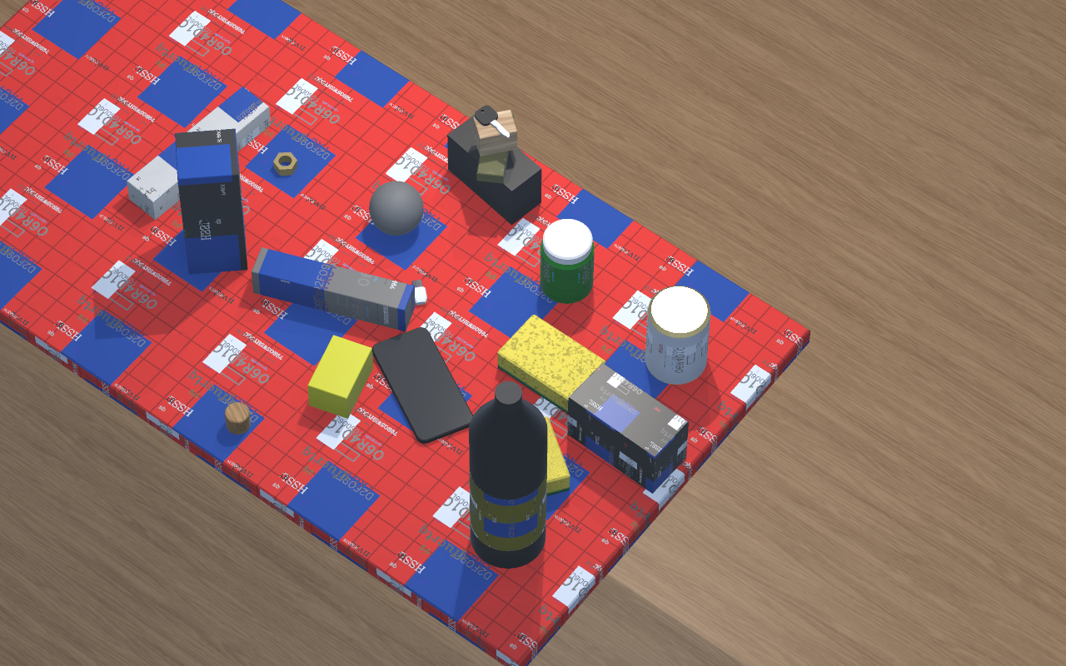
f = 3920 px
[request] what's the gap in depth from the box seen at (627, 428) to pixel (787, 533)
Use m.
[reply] about 0.75 m
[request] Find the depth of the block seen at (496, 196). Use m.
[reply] about 4.79 m
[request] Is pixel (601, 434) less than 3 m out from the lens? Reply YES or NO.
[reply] NO
